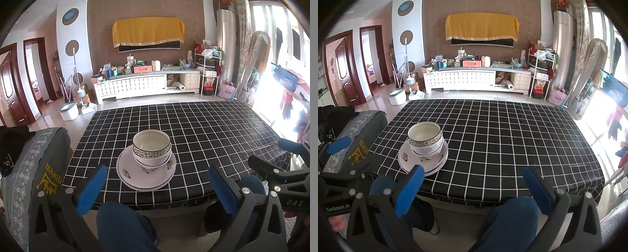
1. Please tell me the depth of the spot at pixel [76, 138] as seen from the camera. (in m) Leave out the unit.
1.17
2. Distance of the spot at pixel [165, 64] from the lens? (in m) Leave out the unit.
1.73
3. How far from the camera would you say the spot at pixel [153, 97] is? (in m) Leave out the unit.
1.90
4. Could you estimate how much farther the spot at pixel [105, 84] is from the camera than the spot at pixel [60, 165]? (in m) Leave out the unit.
1.10
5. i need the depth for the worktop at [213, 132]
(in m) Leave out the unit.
0.52
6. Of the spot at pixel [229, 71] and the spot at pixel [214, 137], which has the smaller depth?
spot at pixel [214, 137]
